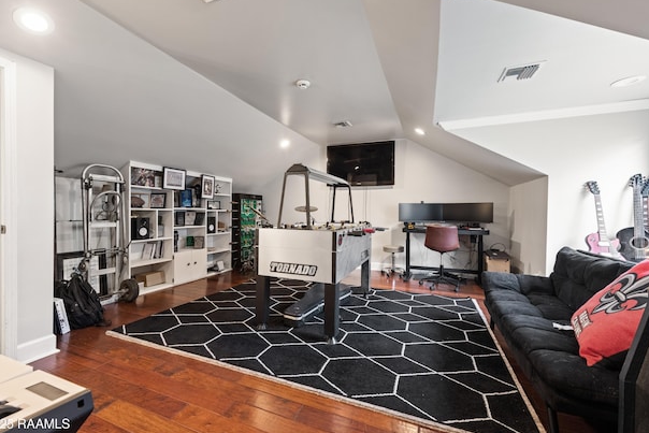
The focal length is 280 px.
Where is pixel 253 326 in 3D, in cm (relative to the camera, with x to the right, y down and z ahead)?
(-71, 108, 279)

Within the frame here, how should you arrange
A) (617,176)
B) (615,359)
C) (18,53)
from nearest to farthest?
(615,359) → (18,53) → (617,176)

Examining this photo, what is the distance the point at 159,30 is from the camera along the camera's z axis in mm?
2136

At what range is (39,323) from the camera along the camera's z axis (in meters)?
2.20

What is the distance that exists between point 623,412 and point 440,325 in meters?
1.80

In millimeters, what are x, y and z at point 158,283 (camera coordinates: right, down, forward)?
(-2455, 982, 4131)

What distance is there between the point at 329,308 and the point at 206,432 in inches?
49.7

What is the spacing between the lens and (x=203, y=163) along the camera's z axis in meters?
4.54

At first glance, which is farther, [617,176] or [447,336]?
[617,176]

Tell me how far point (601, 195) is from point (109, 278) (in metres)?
5.91

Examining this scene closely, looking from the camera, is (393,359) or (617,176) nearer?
(393,359)

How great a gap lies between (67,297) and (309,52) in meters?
3.21

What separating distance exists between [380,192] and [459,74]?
3.32m

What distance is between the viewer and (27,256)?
2.11 metres

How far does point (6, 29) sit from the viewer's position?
1840mm

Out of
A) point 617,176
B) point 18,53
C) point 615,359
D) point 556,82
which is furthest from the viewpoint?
point 617,176

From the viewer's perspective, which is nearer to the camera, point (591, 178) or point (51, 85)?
point (51, 85)

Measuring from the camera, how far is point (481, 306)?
348cm

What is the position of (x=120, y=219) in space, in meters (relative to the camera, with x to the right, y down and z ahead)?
(-2.67, 0.04, 3.64)

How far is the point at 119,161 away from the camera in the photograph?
3589 mm

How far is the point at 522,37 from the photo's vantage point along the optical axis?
184 cm

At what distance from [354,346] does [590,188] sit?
3.06m

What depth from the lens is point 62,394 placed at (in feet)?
1.87
